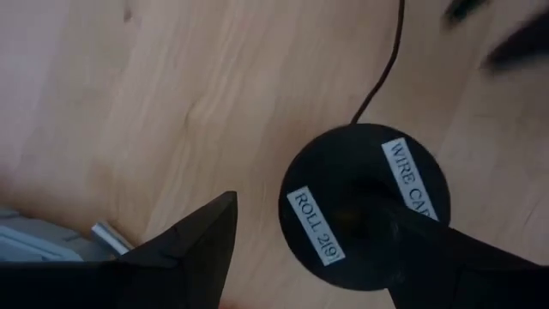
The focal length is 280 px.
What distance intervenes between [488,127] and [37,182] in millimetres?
248

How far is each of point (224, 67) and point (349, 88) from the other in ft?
0.220

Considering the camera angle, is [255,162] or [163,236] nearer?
[163,236]

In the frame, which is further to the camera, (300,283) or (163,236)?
(300,283)

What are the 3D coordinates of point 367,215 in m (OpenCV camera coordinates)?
(0.033, 0.022, 0.102)

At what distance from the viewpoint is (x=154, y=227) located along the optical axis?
0.154m

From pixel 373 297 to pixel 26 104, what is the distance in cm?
22.3

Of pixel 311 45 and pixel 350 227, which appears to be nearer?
pixel 350 227

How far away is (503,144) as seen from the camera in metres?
0.137

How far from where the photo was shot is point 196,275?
0.065m

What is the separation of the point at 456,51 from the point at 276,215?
12.4cm

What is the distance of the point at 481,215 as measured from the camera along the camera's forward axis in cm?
13.9

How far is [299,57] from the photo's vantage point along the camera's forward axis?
14.5 cm

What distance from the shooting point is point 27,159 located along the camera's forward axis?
0.160 m

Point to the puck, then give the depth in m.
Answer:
(364, 206), 0.105 m

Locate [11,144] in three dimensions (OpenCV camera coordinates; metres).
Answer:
(-0.155, -0.007, 0.161)

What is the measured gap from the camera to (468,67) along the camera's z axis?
0.451ft

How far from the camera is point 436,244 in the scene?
6.6 centimetres
